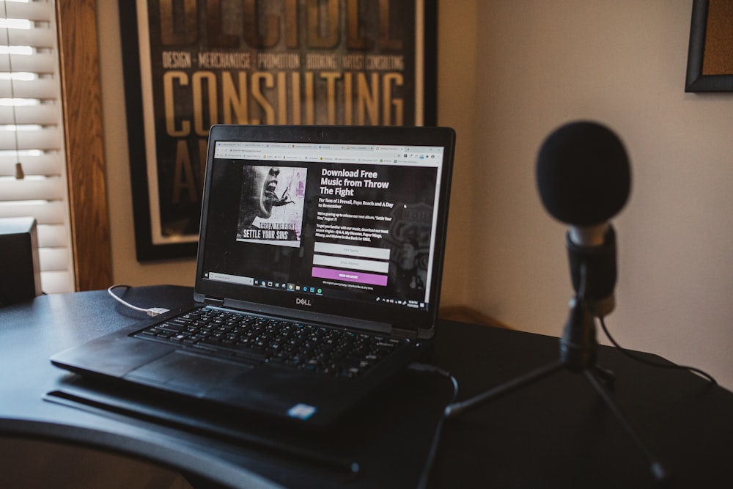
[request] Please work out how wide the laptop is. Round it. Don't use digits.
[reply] thirteen inches
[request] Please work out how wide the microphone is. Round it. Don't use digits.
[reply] three inches
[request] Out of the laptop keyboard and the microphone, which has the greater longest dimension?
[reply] the laptop keyboard
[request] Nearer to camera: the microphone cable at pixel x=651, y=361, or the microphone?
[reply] the microphone
